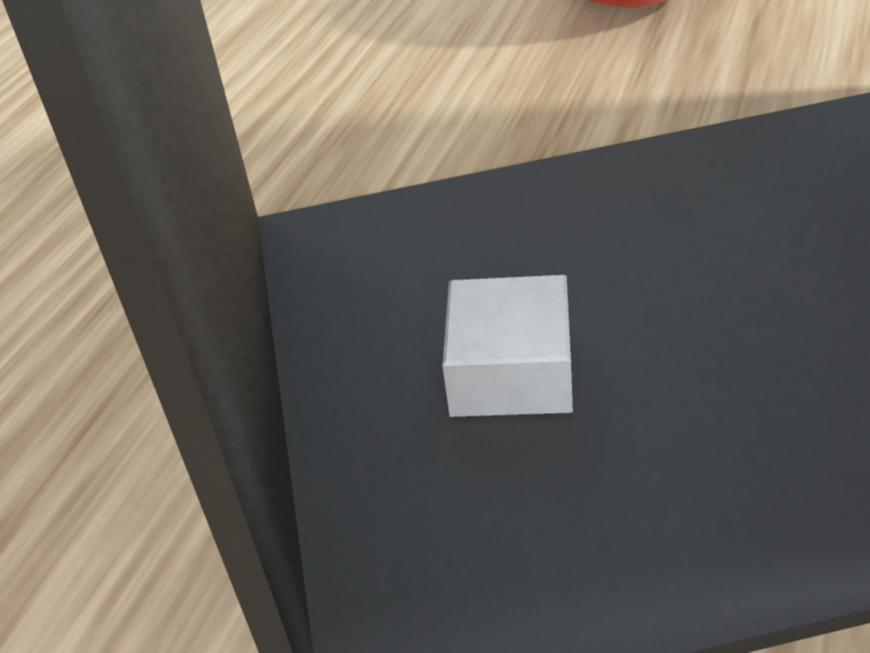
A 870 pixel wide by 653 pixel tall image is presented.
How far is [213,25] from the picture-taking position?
436mm

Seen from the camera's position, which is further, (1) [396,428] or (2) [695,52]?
(2) [695,52]

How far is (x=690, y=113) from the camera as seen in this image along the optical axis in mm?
349

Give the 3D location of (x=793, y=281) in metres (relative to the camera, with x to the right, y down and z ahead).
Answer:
(0.091, -0.012, 0.275)

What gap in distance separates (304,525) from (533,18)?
248 millimetres

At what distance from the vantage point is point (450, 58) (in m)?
0.394

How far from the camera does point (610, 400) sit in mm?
250

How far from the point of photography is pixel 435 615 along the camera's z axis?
21.2 centimetres

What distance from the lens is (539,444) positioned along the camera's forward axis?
24.3cm

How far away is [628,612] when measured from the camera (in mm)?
208

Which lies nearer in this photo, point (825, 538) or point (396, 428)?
point (825, 538)

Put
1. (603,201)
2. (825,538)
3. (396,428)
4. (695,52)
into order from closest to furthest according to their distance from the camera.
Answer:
(825,538), (396,428), (603,201), (695,52)

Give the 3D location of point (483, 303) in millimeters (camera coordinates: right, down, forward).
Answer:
(11, -5, 254)

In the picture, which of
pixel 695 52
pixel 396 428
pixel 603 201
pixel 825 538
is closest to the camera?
pixel 825 538

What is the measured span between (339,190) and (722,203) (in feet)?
0.380

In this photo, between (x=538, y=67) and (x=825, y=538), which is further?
(x=538, y=67)

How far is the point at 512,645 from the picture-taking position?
20.5 centimetres

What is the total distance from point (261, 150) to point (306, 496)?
0.516 ft

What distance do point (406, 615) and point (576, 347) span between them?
0.274ft

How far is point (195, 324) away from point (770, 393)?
0.490ft

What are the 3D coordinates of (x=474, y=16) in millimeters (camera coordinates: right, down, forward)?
(15, -119, 417)

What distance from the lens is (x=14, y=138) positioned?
0.385m

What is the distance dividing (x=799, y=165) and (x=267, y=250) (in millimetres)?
155
